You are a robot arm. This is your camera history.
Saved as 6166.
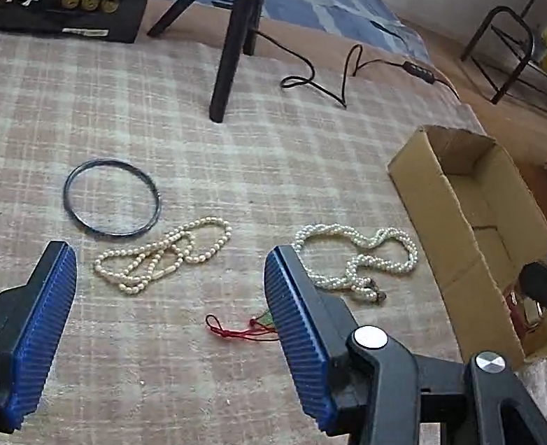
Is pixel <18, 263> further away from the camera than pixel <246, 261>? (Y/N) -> N
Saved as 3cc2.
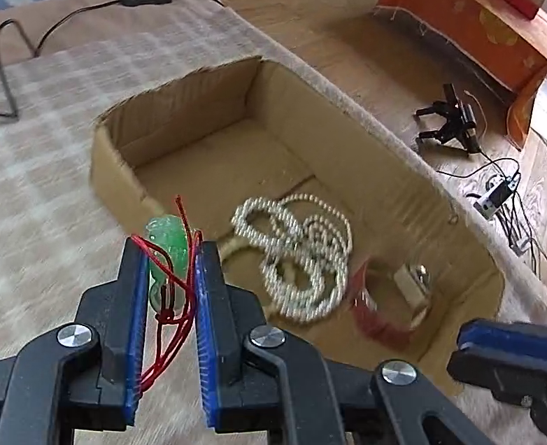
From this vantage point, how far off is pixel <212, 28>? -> roughly 44.4 centimetres
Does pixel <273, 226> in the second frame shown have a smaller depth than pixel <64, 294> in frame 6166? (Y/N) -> N
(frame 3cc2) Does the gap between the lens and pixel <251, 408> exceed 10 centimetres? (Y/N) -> N
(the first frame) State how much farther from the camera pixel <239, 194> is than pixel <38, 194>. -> roughly 8.3 centimetres
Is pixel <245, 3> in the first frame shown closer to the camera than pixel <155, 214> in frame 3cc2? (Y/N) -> N
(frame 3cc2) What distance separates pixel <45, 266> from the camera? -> roughly 23.1 centimetres
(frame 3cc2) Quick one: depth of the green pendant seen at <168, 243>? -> roughly 12.6 centimetres
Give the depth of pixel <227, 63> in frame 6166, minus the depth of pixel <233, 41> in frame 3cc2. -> -6.6 centimetres
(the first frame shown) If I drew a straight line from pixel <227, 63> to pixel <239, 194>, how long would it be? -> roughly 12.7 centimetres
